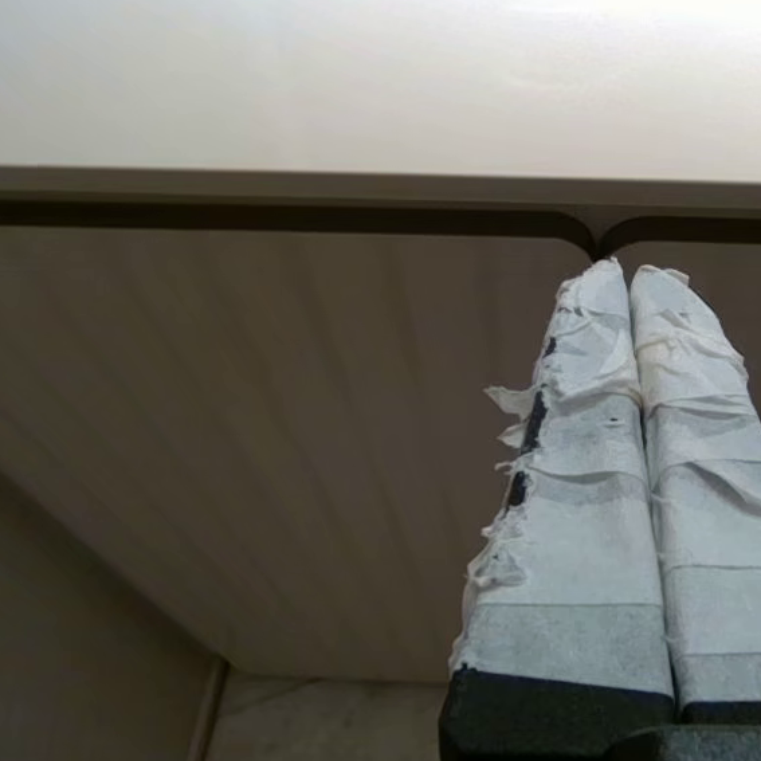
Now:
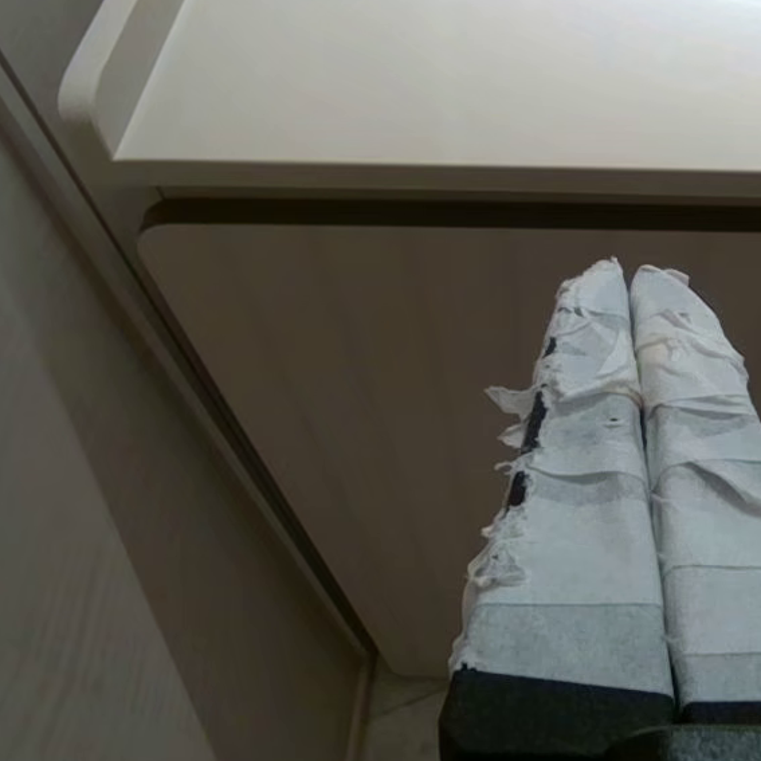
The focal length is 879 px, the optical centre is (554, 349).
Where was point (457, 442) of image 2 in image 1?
[172, 438]
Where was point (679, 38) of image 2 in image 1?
[291, 37]
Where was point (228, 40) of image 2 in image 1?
out of view
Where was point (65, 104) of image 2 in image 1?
out of view
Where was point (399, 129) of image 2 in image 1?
out of view
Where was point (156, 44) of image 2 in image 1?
out of view
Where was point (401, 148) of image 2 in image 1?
out of view
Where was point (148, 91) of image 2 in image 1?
out of view
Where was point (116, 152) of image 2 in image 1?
out of view
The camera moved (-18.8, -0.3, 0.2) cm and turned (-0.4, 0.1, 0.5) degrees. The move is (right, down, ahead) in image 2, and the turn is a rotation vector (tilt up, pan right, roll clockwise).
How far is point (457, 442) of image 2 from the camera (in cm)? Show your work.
In image 1: (172, 438)
Lens distortion: small
Without the rotation = (172, 438) rotated by (0.4, -0.1, -0.5) degrees = (171, 435)
Parallax in x = 171 - 457 = -286 px
Pixels from centre = 171 - 554 = -383 px
Depth = (focal length * move right - pixels from centre * move ahead) / parallax = (879 * (-18.8) - (-383) * 0.2) / (-286) = (-16525.2 - (-76.6)) / (-286) = -16448.6 / (-286) = 57.5 cm
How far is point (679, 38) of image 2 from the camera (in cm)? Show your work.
In image 1: (291, 37)
Lens distortion: small
Without the rotation = (291, 37) rotated by (0.4, -0.1, -0.5) degrees = (286, 32)
Parallax in x = 286 - 679 = -393 px
Pixels from centre = 286 - 554 = -268 px
Depth = (focal length * move right - pixels from centre * move ahead) / parallax = (879 * (-18.8) - (-268) * 0.2) / (-393) = (-16525.2 - (-53.6)) / (-393) = -16471.6 / (-393) = 41.9 cm
